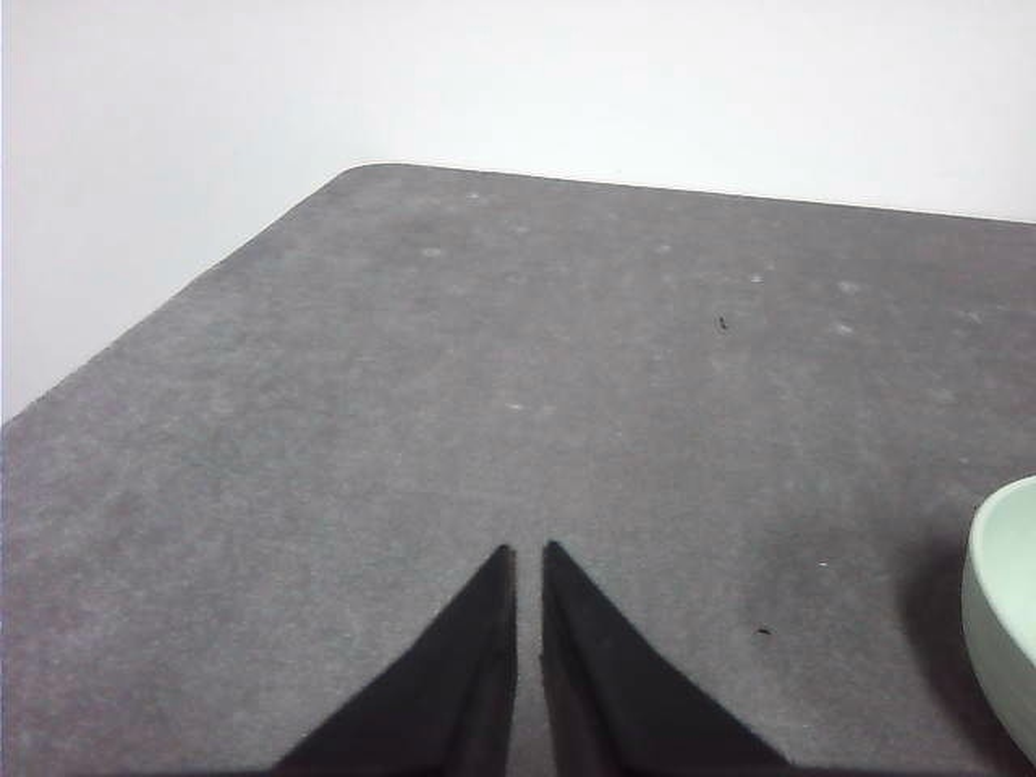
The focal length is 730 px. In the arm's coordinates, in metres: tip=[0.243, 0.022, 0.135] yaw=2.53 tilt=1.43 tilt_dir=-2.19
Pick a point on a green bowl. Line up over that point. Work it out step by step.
Green bowl: at (1007, 624)
Going straight down, the gripper lands: below the image
Gap right in the image ≈ 0.131 m
Gap up in the image ≈ 0.052 m
Image right, in the arm's axes = (cos(yaw), sin(yaw)) = (cos(2.53), sin(2.53)) = (-0.819, 0.574)
Image up, in the arm's axes = (-sin(yaw), cos(yaw)) = (-0.574, -0.819)
Move = gap right × image right + gap up × image up = 0.131 × (-0.819, 0.574) + 0.052 × (-0.574, -0.819) = (-0.137, 0.033) m
Target = tip + move = (0.243, 0.022) + (-0.137, 0.033) = (0.106, 0.055) m
Distance to move = √((-0.137)² + 0.033²) = 0.141 m
Lined up already (within 0.02 m)? 0.141 ≥ 0.02, so no
